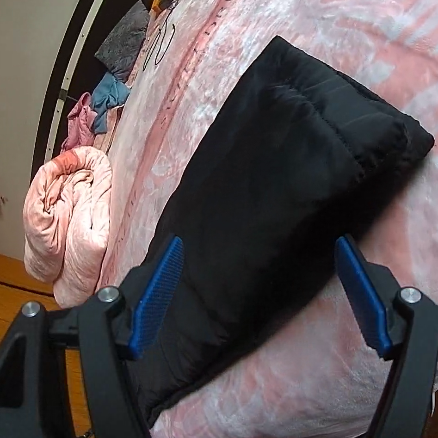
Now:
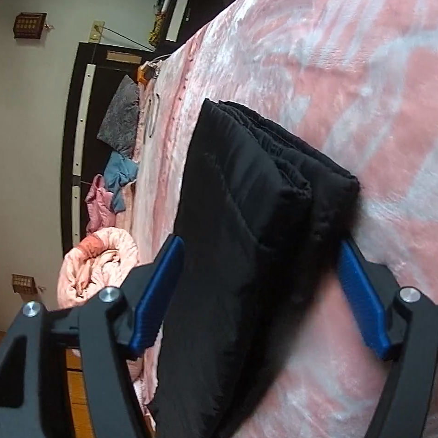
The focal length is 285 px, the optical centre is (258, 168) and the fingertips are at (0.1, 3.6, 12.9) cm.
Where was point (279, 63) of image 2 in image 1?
[358, 28]
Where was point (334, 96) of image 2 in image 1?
[420, 73]
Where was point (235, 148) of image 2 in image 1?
[324, 85]
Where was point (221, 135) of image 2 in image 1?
[304, 73]
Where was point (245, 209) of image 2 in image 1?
[345, 133]
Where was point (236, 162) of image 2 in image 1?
[328, 97]
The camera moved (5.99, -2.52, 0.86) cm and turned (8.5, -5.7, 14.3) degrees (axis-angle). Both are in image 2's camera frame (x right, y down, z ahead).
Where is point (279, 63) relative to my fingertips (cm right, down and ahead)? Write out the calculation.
In image 1: (358, 28)
Lens distortion: too large to triangulate
Depth by eye ~ 20.3 cm
Right of the camera ~ 1.5 cm
Down from the camera ~ -7.9 cm
From the fingertips = (right, down, depth) - fingertips = (1.5, -7.9, 20.3) - (0.1, 3.6, 12.9) = (1.4, -11.5, 7.4) cm
Between the fingers? no
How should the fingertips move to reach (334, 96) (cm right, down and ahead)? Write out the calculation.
In image 1: (420, 73)
Lens distortion: too large to triangulate
Depth by eye ~ 13.8 cm
Right of the camera ~ 3.8 cm
Down from the camera ~ -3.7 cm
From the fingertips = (right, down, depth) - fingertips = (3.8, -3.7, 13.8) - (0.1, 3.6, 12.9) = (3.7, -7.3, 0.9) cm
Between the fingers? no
